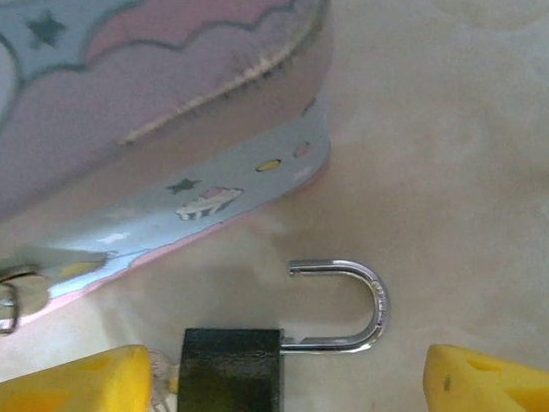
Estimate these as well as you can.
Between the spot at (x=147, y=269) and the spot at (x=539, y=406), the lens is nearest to the spot at (x=539, y=406).
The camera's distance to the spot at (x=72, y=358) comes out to 127mm.
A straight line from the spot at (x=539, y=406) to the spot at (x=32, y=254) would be 97mm long.
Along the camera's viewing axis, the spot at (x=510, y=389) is 68mm out.
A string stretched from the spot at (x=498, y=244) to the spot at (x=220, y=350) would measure 84mm.
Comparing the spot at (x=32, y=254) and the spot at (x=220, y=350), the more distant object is the spot at (x=220, y=350).
